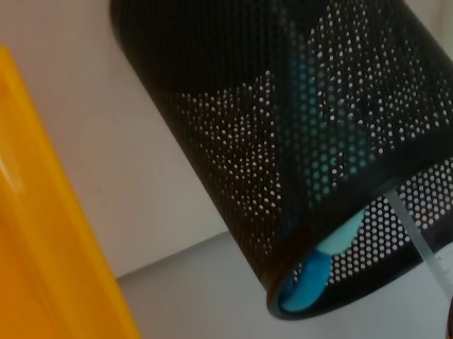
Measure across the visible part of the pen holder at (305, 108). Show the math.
Physical size ≈ 7.3 cm
Opposite edges: (196, 171), (432, 39)
Size in the image = sqrt((432 - 196)^2 + (171 - 39)^2) = 270 px
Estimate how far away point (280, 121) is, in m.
0.154
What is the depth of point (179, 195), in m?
0.307
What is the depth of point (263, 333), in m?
0.354
